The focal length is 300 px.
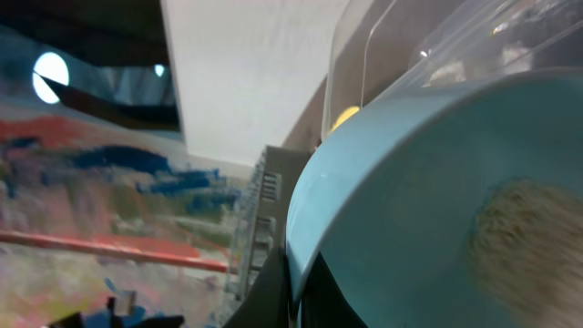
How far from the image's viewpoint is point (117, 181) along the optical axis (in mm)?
1153

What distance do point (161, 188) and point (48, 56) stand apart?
2.389ft

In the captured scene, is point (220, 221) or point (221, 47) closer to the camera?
point (221, 47)

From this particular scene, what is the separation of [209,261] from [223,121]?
1.836 ft

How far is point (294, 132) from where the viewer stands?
89.9 centimetres

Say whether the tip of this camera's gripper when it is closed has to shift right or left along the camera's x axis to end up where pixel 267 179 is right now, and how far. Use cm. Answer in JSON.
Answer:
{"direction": "left", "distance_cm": 4.6}

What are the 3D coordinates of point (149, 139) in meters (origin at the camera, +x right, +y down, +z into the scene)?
(-0.580, -0.095, 1.230)

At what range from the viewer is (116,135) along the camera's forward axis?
1.199 m

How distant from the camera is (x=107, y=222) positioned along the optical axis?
110.2cm

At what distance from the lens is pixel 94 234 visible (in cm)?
107.9

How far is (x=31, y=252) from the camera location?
3.340 feet

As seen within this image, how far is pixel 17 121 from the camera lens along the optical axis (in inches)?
44.43

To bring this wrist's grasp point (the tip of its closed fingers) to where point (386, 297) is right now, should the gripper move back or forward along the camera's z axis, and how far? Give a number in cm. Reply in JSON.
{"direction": "forward", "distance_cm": 5.0}

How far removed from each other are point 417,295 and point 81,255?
124.0 centimetres

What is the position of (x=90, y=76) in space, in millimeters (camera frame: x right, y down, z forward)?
(-835, -361, 1235)

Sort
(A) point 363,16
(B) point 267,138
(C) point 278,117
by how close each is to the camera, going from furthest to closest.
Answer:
1. (B) point 267,138
2. (C) point 278,117
3. (A) point 363,16

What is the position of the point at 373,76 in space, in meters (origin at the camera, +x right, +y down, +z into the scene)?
(0.082, -0.083, 0.284)

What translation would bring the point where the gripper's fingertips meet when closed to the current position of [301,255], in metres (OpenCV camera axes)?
(0.004, -0.011, -0.019)

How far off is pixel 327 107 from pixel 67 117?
1301mm

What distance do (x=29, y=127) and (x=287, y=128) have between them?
1.014 metres

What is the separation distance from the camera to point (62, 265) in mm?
1025

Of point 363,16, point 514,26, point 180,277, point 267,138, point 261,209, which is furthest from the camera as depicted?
point 180,277

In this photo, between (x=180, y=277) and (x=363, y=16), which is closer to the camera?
(x=363, y=16)

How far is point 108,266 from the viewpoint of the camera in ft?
3.470

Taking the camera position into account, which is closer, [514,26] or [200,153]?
[514,26]

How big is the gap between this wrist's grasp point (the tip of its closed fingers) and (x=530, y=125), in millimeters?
103

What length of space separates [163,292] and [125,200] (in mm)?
375
